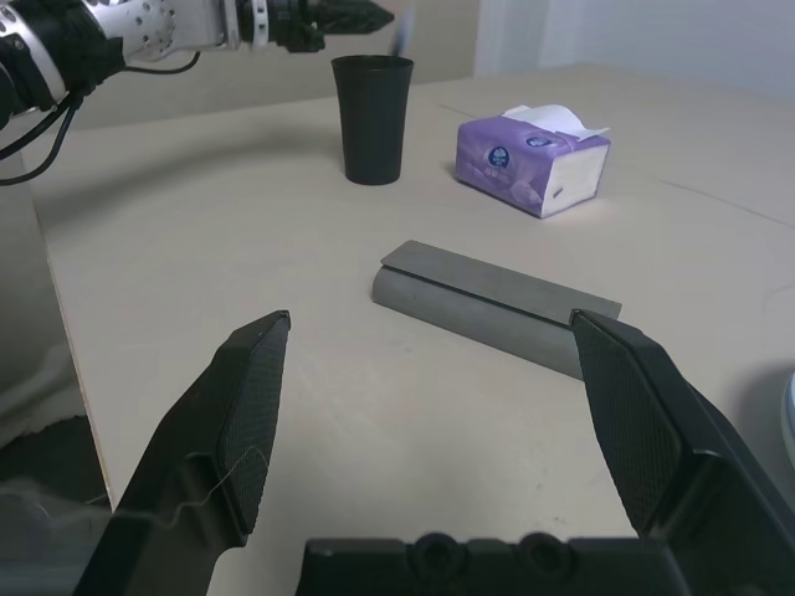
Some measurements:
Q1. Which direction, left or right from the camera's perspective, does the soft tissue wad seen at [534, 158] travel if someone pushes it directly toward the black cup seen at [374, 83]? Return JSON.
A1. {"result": "left"}

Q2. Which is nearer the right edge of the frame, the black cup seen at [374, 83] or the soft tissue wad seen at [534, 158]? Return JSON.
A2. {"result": "the soft tissue wad"}

